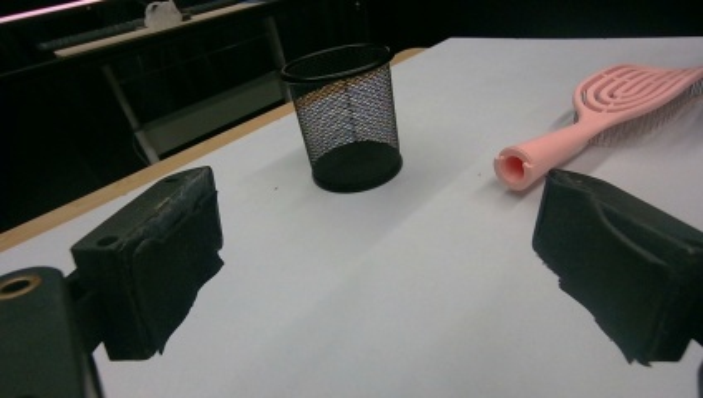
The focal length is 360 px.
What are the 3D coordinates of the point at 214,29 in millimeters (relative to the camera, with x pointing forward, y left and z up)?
(1095, 419, 521)

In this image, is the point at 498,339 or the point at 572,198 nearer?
the point at 572,198

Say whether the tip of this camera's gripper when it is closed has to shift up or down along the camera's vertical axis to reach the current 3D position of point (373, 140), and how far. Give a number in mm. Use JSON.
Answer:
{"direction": "up", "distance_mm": 48}

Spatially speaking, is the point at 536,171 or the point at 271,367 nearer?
the point at 271,367

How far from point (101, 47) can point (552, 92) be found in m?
1.055

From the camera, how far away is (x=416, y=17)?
4.635 ft

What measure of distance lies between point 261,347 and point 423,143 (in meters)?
0.240

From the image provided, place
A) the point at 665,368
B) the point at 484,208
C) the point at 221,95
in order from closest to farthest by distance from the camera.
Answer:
the point at 665,368 < the point at 484,208 < the point at 221,95

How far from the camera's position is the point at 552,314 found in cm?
18.1

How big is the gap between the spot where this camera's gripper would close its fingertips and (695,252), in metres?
0.071

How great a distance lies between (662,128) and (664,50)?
0.218m

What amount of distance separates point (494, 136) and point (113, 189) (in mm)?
434

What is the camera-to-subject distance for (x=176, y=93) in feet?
5.490

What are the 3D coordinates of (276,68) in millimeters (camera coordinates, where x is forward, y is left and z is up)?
(1904, 400, 692)

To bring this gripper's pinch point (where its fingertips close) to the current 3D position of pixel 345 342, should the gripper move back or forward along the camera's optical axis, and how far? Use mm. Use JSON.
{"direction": "forward", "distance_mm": 77}

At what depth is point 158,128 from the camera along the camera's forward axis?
1.608 meters

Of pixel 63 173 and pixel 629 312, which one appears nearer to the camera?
pixel 629 312

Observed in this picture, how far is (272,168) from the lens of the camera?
0.367 metres

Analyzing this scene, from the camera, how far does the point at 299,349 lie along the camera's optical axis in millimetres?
189

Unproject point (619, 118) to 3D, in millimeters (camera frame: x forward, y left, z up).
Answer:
(278, -208, 63)

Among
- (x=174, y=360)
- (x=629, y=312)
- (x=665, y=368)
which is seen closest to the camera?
(x=629, y=312)

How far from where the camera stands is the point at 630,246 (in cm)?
6.7

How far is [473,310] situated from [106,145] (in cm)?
167.8

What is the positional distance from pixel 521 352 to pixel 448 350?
0.033 metres

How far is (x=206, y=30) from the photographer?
1.081m

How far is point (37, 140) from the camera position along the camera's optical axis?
131.3cm

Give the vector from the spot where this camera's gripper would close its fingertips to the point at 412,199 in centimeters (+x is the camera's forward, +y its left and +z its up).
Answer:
(16.9, -3.7, 0.1)
